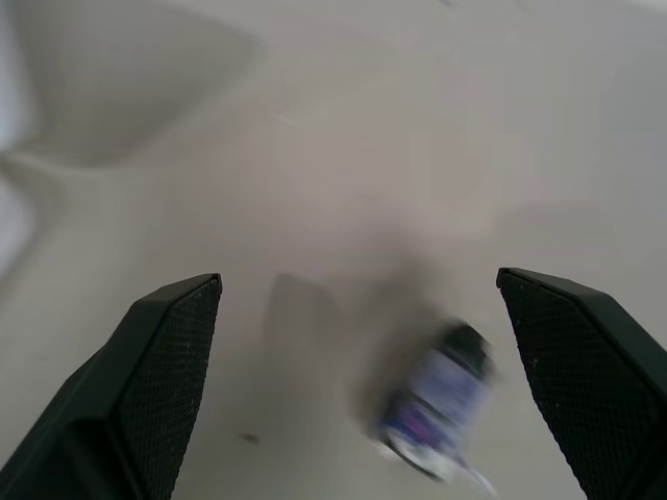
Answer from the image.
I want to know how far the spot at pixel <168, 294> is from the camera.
7.9 cm

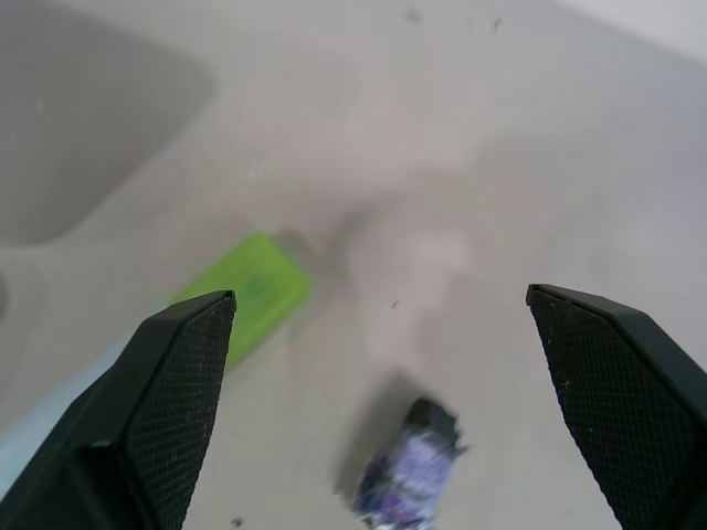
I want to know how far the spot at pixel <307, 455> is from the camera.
13.3 cm

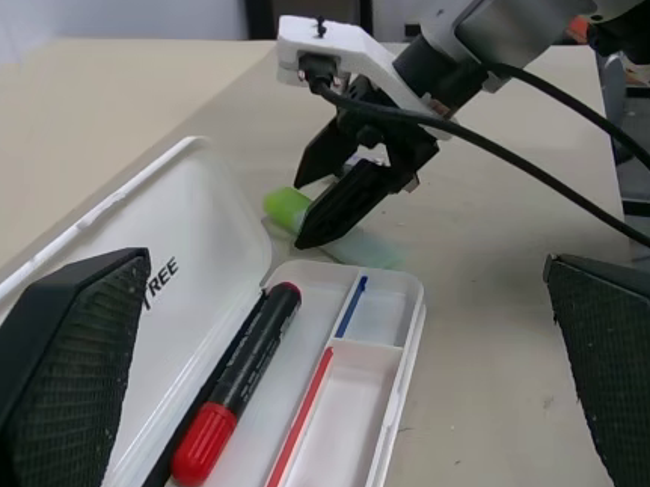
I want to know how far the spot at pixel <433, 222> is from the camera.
38.8 cm

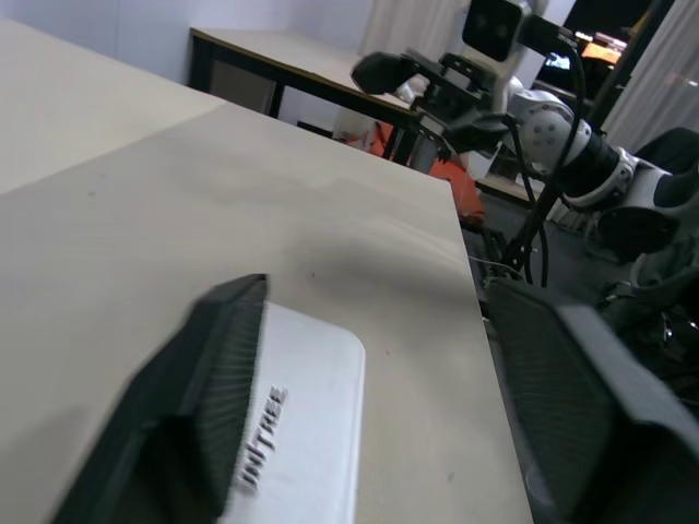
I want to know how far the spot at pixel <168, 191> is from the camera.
35.2 cm

